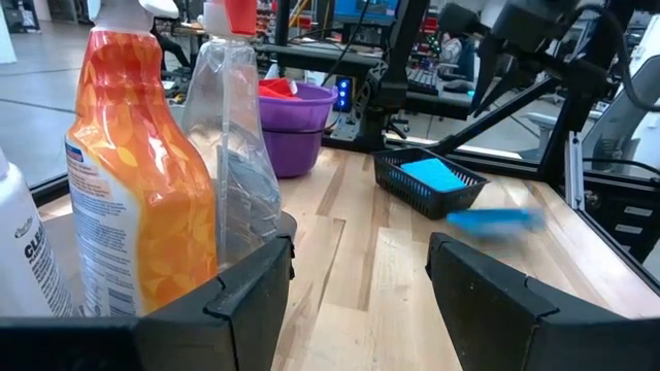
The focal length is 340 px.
Question: What's the as-the-crow-flies distance from the surface at (418,29) to the surface at (550,182)? Answer in a sentence.
Answer: It's about 39.6 centimeters.

Question: How far off is the surface at (378,280) from whoever took this picture? Answer in a sentence.
Answer: The depth is 34.7 centimeters.

Question: In the actual world, the surface at (233,63) is how far from the surface at (370,323)? Answer in a sentence.
Answer: They're about 23.8 centimeters apart.

Question: The surface at (370,323) is how far from the camera? Tell me briefly.
Answer: Depth: 29.5 centimeters.

Question: Would you say the surface at (365,336) sits under 53 centimeters away from the camera?
Answer: Yes

Question: Give me the range from the camera to the surface at (550,182). Tell me briefly.
Answer: Looks like 65.7 centimeters.

